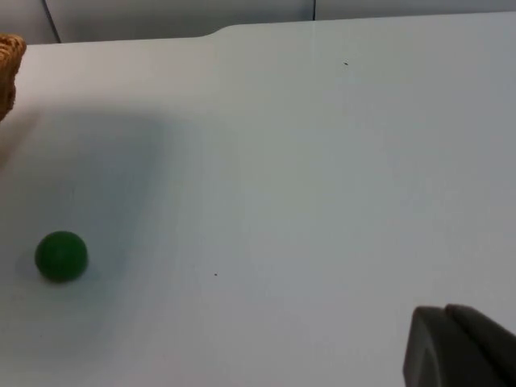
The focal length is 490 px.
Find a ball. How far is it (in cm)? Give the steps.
Position in the image: (61, 255)
Edges: (61, 230), (61, 283)
Size in pixels = 283 - 230 = 53 px
Real size ≈ 4.8 cm
Distance = focal length * real size / size in pixels = 490 * 4.8 / 53 = 44.4 cm
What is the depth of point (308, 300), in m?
0.438
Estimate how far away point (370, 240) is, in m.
0.478
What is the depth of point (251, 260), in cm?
46.7
